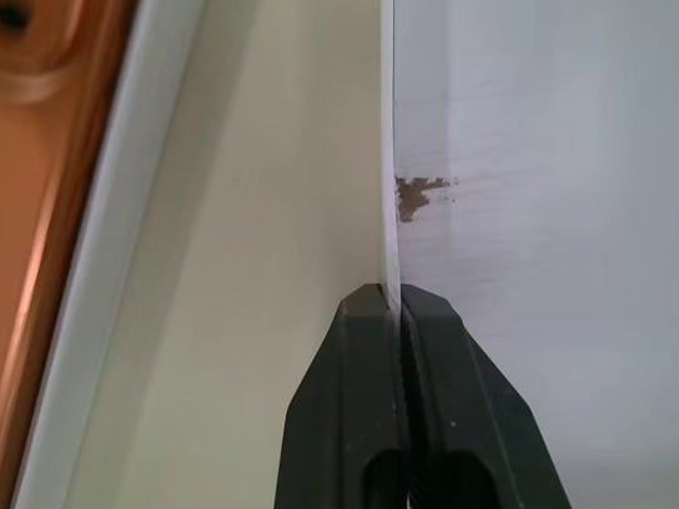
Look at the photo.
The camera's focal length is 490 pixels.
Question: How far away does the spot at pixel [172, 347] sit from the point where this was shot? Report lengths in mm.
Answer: Approx. 116 mm

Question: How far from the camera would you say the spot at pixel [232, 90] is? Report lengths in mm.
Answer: Approx. 110 mm

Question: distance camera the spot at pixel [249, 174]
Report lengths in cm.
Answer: Approx. 11 cm

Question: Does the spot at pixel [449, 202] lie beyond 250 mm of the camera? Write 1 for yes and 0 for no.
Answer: 0

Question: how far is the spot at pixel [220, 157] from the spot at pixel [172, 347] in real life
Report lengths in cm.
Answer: Approx. 5 cm

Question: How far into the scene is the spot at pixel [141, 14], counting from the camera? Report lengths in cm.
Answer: Approx. 9 cm

